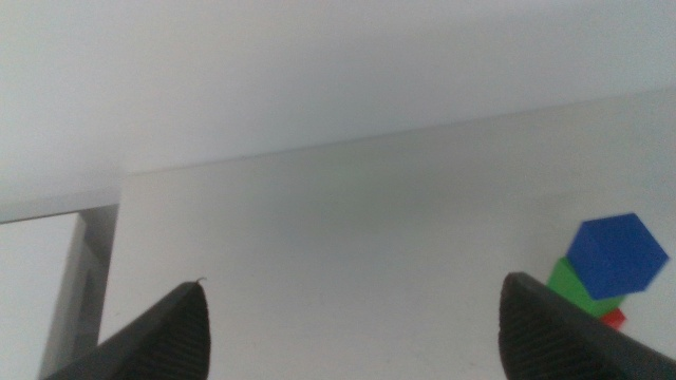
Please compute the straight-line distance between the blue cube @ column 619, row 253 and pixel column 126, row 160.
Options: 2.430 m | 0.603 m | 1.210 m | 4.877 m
0.603 m

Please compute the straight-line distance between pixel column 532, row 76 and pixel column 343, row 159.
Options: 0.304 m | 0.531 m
0.304 m

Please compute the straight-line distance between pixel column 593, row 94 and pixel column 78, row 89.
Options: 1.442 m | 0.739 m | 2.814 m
0.739 m

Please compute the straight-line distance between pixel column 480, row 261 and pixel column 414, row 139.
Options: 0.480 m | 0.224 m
0.224 m

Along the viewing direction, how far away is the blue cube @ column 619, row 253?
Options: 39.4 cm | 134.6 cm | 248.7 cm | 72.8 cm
39.4 cm

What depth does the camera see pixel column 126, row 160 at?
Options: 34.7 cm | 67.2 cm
67.2 cm

